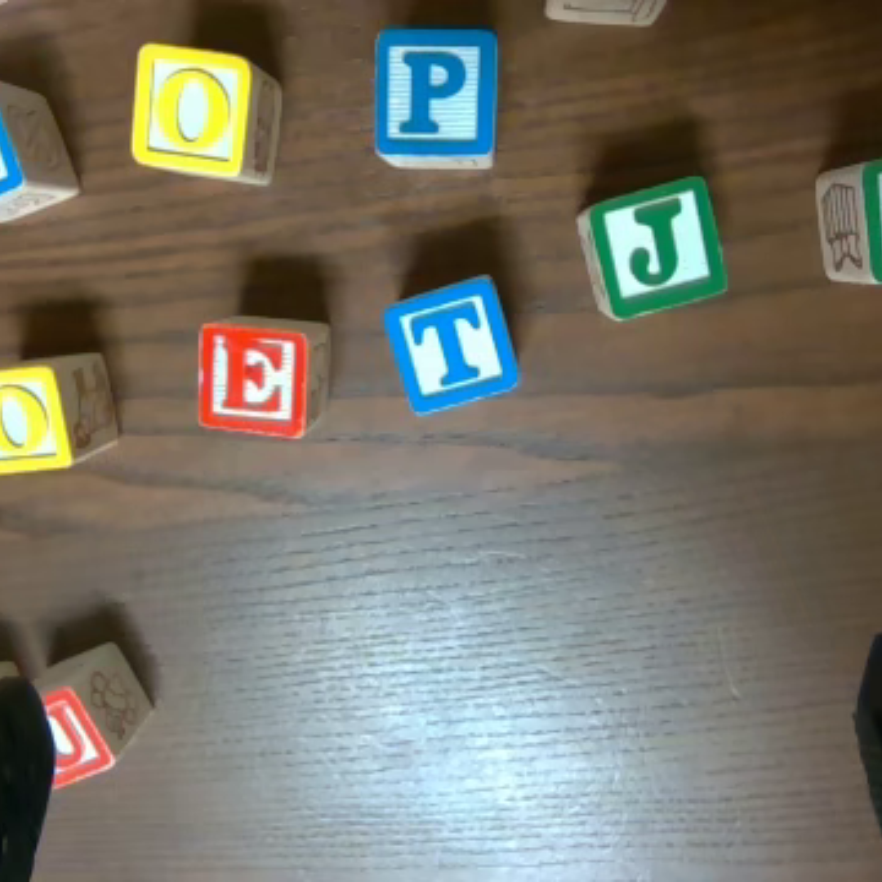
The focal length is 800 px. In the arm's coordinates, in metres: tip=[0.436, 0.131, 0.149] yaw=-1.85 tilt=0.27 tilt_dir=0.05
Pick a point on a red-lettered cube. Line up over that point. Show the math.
Red-lettered cube: at (260, 354)
Spot straight below the gripper: (479, 466)
Offset right in the image ≈ -0.058 m
Offset up in the image ≈ 0.036 m
Image right, in the arm's axes = (cos(yaw), sin(yaw)) = (cos(-1.85), sin(-1.85)) = (-0.276, -0.961)
Image up, in the arm's axes = (-sin(yaw), cos(yaw)) = (0.961, -0.276)
Move = offset right · image right + offset up · image up = -0.058 · (-0.276, -0.961) + 0.036 · (0.961, -0.276) = (0.051, 0.046) m
New position = tip + move = (0.436, 0.131) + (0.051, 0.046) = (0.487, 0.177) m
Length of the move = √(0.051² + 0.046²) = 0.069 m
Already lined up (within 0.02 m)? 0.069 ≥ 0.02, so no
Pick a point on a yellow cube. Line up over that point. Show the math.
Yellow cube: at (37, 405)
Spot straight below the gripper: (479, 466)
Offset right in the image ≈ -0.124 m
Offset up in the image ≈ 0.022 m
Image right, in the arm's axes = (cos(yaw), sin(yaw)) = (cos(-1.85), sin(-1.85)) = (-0.276, -0.961)
Image up, in the arm's axes = (-sin(yaw), cos(yaw)) = (0.961, -0.276)
Move = offset right · image right + offset up · image up = -0.124 · (-0.276, -0.961) + 0.022 · (0.961, -0.276) = (0.055, 0.113) m
New position = tip + move = (0.436, 0.131) + (0.055, 0.113) = (0.491, 0.244) m
Length of the move = √(0.055² + 0.113²) = 0.126 m
Already lined up (within 0.02 m)? 0.126 ≥ 0.02, so no
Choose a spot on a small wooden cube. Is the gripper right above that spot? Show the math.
Small wooden cube: at (91, 694)
Spot straight below the gripper: (479, 466)
Offset right in the image ≈ -0.122 m
Offset up in the image ≈ -0.074 m
Image right, in the arm's axes = (cos(yaw), sin(yaw)) = (cos(-1.85), sin(-1.85)) = (-0.276, -0.961)
Image up, in the arm's axes = (-sin(yaw), cos(yaw)) = (0.961, -0.276)
Move = offset right · image right + offset up · image up = -0.122 · (-0.276, -0.961) + (-0.074) · (0.961, -0.276) = (-0.037, 0.138) m
New position = tip + move = (0.436, 0.131) + (-0.037, 0.138) = (0.399, 0.269) m
Length of the move = √((-0.037)² + 0.138²) = 0.143 m
Lined up (within 0.02 m)? 0.143 ≥ 0.02, so no
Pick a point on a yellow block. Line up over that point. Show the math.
Yellow block: at (197, 84)
Spot straight below the gripper: (479, 466)
Offset right in the image ≈ -0.072 m
Offset up in the image ≈ 0.104 m
Image right, in the arm's axes = (cos(yaw), sin(yaw)) = (cos(-1.85), sin(-1.85)) = (-0.276, -0.961)
Image up, in the arm's axes = (-sin(yaw), cos(yaw)) = (0.961, -0.276)
Move = offset right · image right + offset up · image up = -0.072 · (-0.276, -0.961) + 0.104 · (0.961, -0.276) = (0.120, 0.040) m
New position = tip + move = (0.436, 0.131) + (0.120, 0.040) = (0.556, 0.171) m
Length of the move = √(0.120² + 0.040²) = 0.126 m
Already lined up (within 0.02 m)? 0.126 ≥ 0.02, so no
